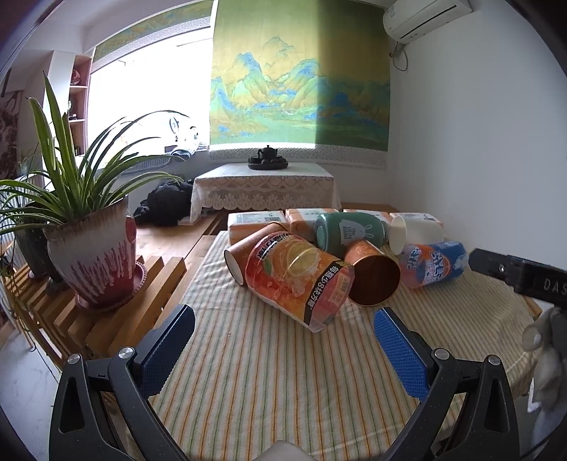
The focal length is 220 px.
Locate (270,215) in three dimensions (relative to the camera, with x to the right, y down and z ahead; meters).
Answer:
(-0.026, -0.049, 0.414)

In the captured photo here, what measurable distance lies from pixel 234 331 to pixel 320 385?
108 millimetres

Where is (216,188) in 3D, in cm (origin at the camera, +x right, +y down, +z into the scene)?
(-34.6, -26.6, 104.9)

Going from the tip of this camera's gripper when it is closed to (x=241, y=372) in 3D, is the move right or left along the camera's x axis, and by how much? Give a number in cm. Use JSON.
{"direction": "left", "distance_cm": 3.9}

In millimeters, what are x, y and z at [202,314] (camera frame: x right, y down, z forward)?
(-98, 87, 238)

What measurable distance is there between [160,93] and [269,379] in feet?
7.38

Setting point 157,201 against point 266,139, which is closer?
point 157,201

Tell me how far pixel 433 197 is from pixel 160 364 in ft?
5.02

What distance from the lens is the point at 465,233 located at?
87.4 cm

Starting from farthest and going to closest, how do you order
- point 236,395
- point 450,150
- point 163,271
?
point 450,150, point 163,271, point 236,395

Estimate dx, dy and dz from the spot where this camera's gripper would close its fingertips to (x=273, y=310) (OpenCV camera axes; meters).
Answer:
(-0.012, 0.048, 0.121)

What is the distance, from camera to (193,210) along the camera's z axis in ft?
3.44

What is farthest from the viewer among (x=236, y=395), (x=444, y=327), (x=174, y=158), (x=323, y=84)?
(x=174, y=158)

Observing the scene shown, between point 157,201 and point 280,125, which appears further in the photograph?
point 280,125

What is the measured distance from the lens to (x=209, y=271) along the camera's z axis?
0.32m

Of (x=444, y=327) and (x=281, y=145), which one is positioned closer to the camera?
(x=444, y=327)

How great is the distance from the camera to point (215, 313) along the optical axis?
0.24m

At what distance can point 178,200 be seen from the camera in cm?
120.2

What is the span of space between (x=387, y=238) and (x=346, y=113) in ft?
4.99

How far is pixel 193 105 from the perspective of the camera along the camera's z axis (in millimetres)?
1446

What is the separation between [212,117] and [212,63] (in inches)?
19.66

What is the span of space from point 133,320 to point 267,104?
5.469 ft

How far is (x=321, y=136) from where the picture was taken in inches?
61.17

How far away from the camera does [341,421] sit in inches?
5.04

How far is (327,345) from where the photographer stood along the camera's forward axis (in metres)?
0.20

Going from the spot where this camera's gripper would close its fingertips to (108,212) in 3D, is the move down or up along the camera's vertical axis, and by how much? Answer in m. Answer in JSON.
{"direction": "up", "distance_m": 0.071}

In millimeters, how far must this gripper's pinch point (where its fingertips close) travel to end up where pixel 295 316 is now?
80
